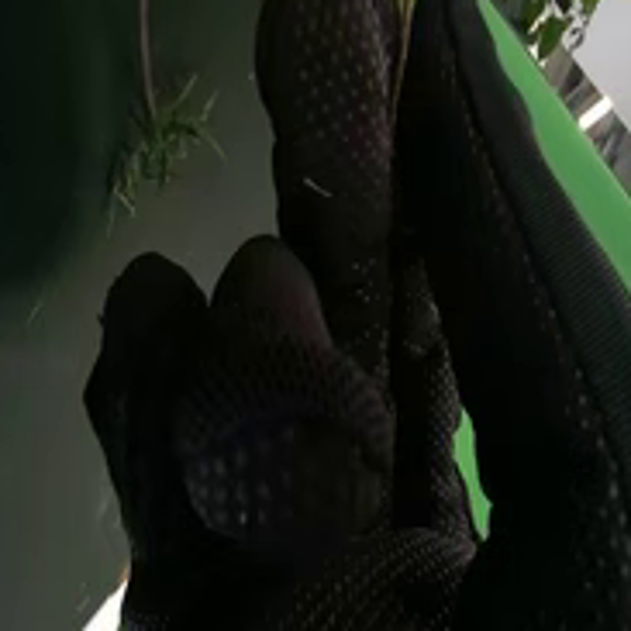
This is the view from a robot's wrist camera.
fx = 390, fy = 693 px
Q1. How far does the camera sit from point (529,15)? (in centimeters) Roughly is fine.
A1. roughly 282 centimeters

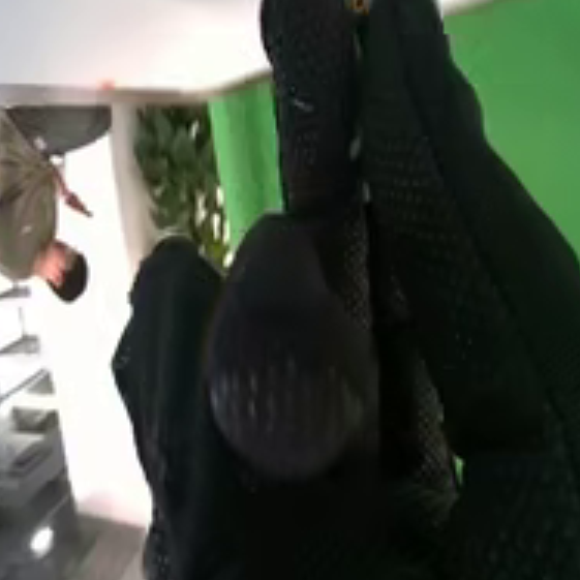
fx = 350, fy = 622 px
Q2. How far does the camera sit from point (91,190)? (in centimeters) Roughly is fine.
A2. roughly 261 centimeters

